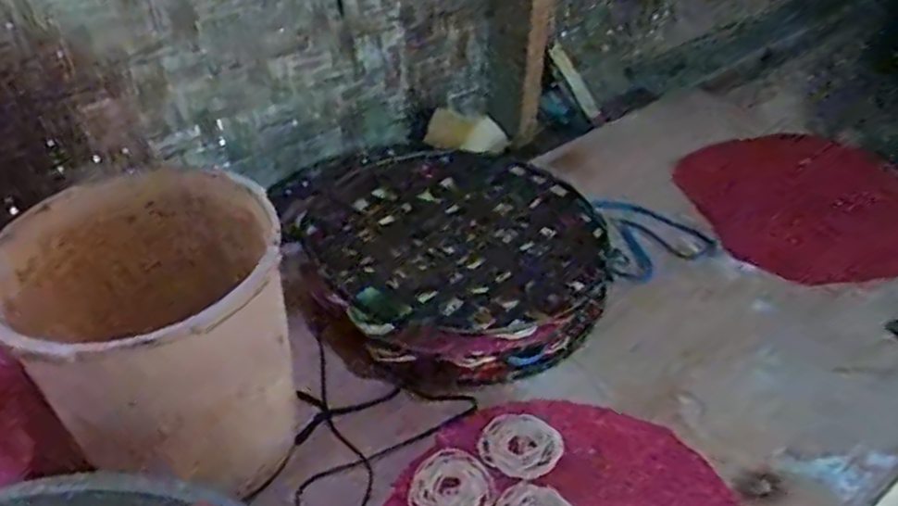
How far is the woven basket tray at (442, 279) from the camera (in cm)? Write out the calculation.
Edges: (284, 241), (612, 277)
Real size ≈ 40.5 cm
Apparent size = √((612 - 284)² + (277 - 241)²) = 330 px
Focal length ≈ 730 px
Depth = focal length × real size / apparent size = 730 × 40.5 / 330 = 89.6 cm
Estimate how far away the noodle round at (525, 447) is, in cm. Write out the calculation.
Edges: (476, 446), (564, 446)
Real size ≈ 8.7 cm
Apparent size = 564 - 476 = 88 px
Depth = focal length × real size / apparent size = 730 × 8.7 / 88 = 72.2 cm
